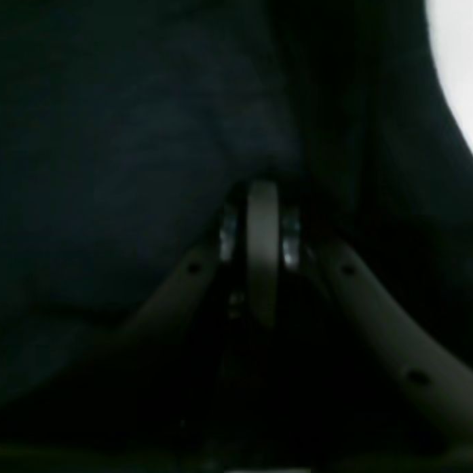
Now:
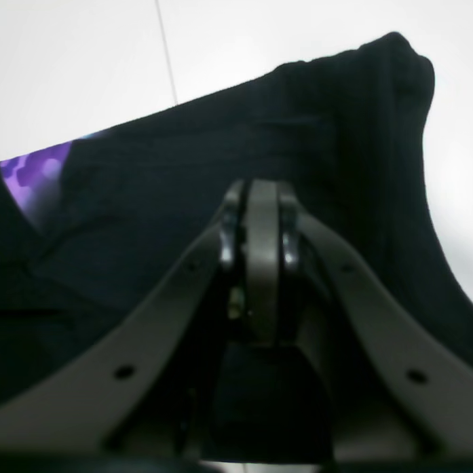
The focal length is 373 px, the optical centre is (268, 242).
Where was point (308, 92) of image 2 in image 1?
out of view
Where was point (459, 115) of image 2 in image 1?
out of view
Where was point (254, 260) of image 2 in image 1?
moved
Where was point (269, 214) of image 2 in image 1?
on the gripper
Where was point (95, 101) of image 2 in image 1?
out of view
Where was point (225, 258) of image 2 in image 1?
on the gripper
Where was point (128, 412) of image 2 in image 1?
on the gripper
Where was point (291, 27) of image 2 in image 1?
out of view
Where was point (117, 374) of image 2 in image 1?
on the gripper
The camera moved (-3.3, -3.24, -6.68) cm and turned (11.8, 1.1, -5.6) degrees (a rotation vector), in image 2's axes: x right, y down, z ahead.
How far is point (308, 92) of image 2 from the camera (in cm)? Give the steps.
Match in image 1: out of view, so can't triangulate
Depth ≈ 18.6 cm
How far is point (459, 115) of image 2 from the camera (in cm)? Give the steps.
Match in image 1: out of view, so can't triangulate
Depth ≈ 18.8 cm
